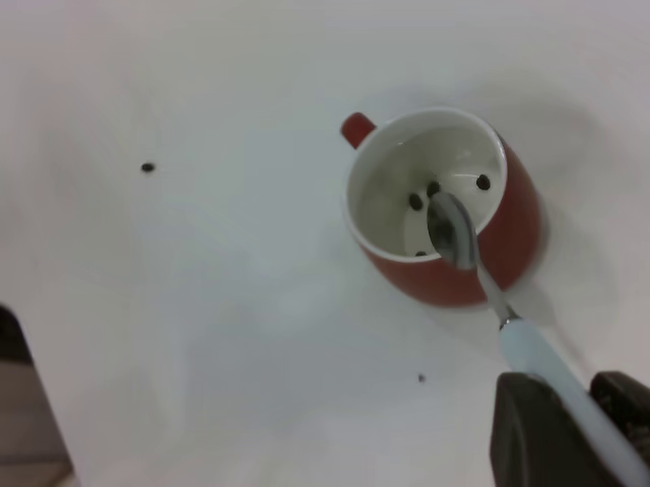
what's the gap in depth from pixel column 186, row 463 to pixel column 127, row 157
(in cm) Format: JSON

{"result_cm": 9.4}

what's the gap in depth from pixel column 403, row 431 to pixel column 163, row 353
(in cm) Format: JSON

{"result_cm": 8.5}

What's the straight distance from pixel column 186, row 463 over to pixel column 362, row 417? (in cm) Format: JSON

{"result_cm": 12.7}

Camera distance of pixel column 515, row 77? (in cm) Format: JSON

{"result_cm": 37.2}

